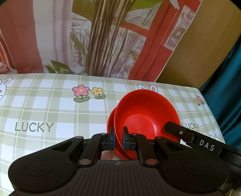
Looking at the checked tablecloth at (45, 105) and the point at (81, 54), what sits nearer the lens is the checked tablecloth at (45, 105).
Seen from the camera, the point at (103, 161) lies at a depth of 6 cm.
From where the picture was taken, the point at (167, 135) is about 18 cm away.
The point at (163, 63) lies at a distance from the checked tablecloth at (45, 105) of about 33 cm.
Between the point at (131, 77) and the point at (214, 114), the one that lies farther from the camera is the point at (214, 114).
As the crow flies, the point at (167, 135) to the point at (131, 23) is 24 cm.
The point at (103, 161) and the point at (81, 54) sit about 27 cm from each other.
